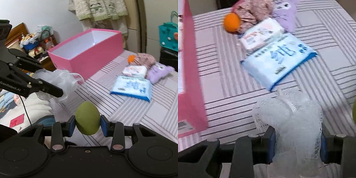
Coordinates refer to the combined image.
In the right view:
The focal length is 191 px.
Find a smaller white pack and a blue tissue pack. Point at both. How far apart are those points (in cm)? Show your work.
Smaller white pack: pixel (261, 34), depth ≈ 35.2 cm
Blue tissue pack: pixel (279, 60), depth ≈ 33.8 cm
Gap across the image ≈ 6.3 cm
Depth gap = 35.2 - 33.8 = 1.4 cm
Straight-line distance = sqrt(gap across the image^2 + depth gap^2) = sqrt(6.3^2 + 1.4^2) = 6.5 cm
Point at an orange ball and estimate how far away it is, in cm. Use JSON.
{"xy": [232, 22], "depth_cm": 36.3}
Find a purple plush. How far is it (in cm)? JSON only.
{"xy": [285, 11], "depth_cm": 39.6}
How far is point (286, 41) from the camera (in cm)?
36.8
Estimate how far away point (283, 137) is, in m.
0.124
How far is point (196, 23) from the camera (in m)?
0.397
